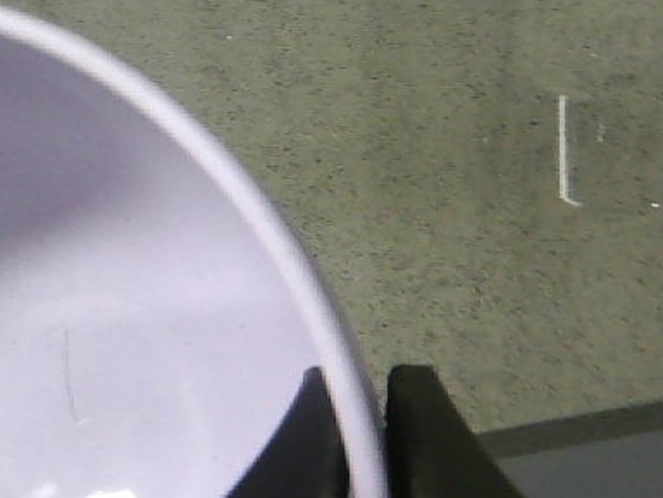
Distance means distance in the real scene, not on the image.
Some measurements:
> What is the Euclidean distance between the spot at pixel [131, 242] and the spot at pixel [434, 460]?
Approximately 3.3 inches.
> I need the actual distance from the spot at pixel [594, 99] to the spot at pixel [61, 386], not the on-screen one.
Approximately 18.9 inches.
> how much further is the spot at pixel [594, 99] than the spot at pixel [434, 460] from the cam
Approximately 18.8 inches.
